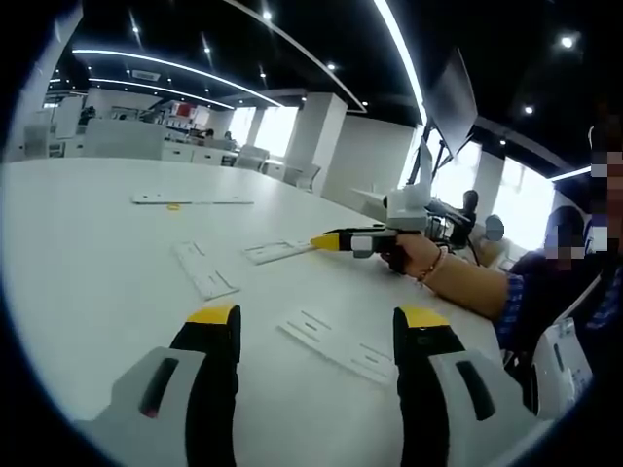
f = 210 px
Out of pixel (237, 160) and pixel (324, 380), closest to the camera is pixel (324, 380).
Out of pixel (400, 68) and pixel (168, 339), closest to the camera is pixel (168, 339).
Out of pixel (296, 65) and pixel (433, 116), closest to the camera is pixel (433, 116).
Along the camera's viewing axis, pixel (272, 335) is 6.2 in out.
Taking depth into account, pixel (324, 380) and pixel (168, 339) are 4.8 in apart.
